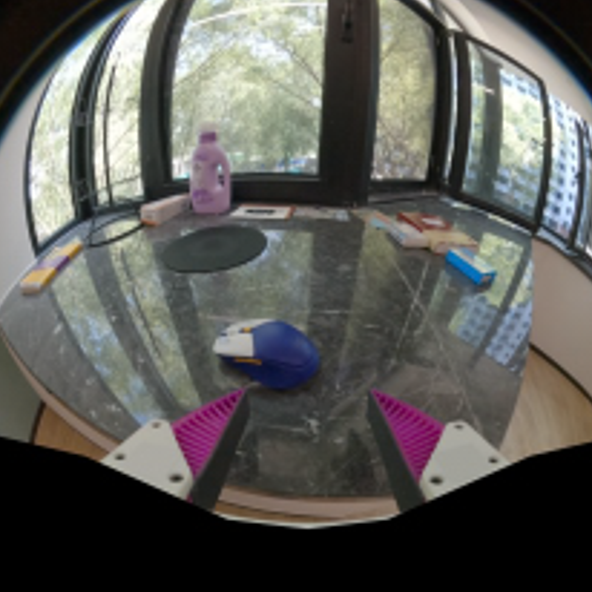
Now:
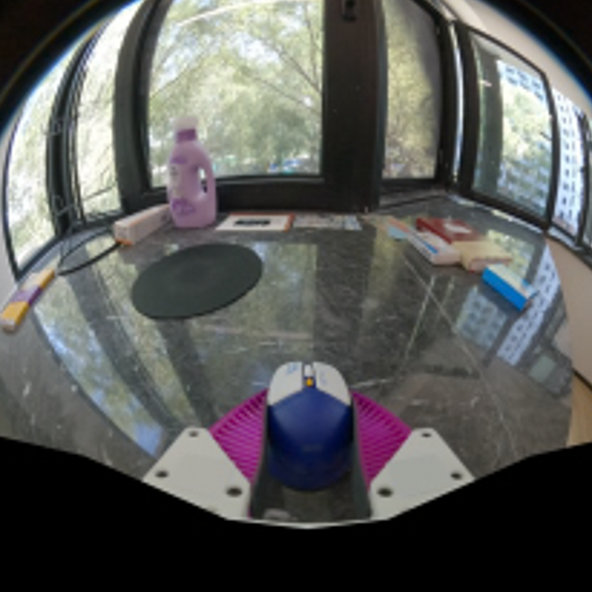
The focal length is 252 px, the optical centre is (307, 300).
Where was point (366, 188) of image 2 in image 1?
[356, 185]
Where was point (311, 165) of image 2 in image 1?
[316, 165]
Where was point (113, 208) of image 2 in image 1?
[137, 194]
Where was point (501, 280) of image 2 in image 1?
[462, 260]
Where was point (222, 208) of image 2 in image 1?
[235, 199]
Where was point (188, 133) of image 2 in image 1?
[210, 136]
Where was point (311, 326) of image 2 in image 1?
[299, 279]
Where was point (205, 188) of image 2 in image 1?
[222, 182]
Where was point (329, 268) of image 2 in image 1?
[317, 245]
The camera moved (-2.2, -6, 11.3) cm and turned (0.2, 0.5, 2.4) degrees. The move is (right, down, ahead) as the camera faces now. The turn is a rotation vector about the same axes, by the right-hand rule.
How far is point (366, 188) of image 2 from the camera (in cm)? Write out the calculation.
Match in image 1: (356, 185)
Lens distortion: too large to triangulate
Estimated depth ≈ 56.7 cm
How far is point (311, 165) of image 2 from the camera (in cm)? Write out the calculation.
Match in image 1: (316, 165)
Lens distortion: too large to triangulate
Estimated depth ≈ 58.9 cm
